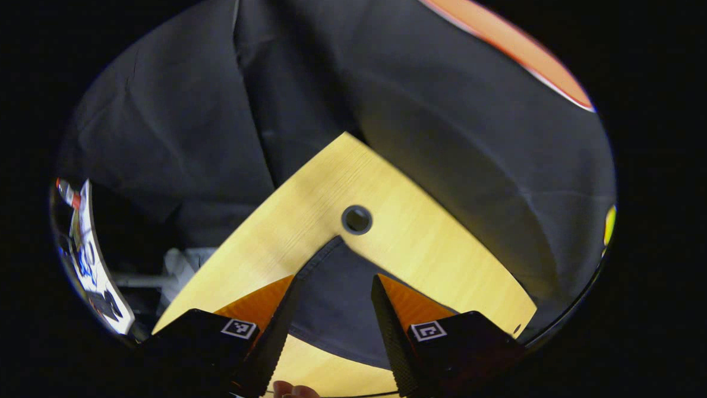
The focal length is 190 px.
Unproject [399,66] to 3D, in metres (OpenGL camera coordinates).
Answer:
(0.056, 0.172, -0.163)

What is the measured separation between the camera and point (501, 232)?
27.3 centimetres

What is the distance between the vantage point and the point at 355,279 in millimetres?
264

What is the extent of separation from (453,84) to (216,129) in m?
0.502

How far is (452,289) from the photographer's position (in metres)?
0.308

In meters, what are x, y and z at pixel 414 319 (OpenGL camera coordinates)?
(0.034, -0.071, -0.077)

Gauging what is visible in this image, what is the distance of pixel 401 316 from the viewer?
8.1cm

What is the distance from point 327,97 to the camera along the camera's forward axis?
312 mm

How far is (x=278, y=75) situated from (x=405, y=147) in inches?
12.07

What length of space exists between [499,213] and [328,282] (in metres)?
0.298

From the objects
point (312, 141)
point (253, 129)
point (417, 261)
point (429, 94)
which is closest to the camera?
point (429, 94)

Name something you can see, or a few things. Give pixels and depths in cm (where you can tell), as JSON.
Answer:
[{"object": "wooden table", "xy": [432, 248], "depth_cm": 32.7}, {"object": "white panel", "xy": [90, 254]}]

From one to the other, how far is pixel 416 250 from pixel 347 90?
1.067ft

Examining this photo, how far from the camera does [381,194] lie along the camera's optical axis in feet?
1.113

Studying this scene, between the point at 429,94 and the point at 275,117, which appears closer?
the point at 429,94

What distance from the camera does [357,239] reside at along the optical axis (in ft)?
0.980

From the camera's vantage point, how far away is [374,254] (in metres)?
0.296

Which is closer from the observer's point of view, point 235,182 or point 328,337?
point 328,337
